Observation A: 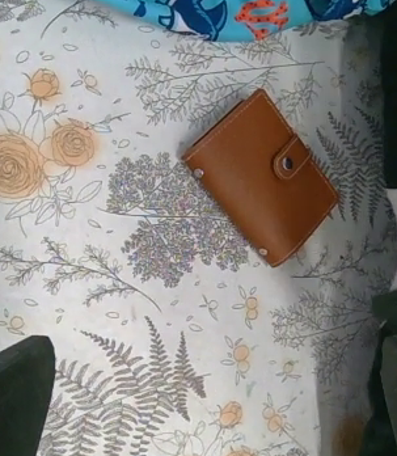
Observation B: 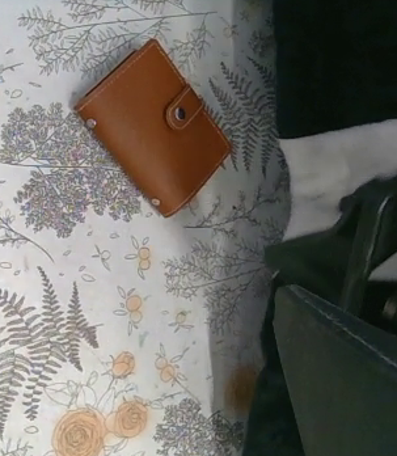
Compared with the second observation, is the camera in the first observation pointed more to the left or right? left
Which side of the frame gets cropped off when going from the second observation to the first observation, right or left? right
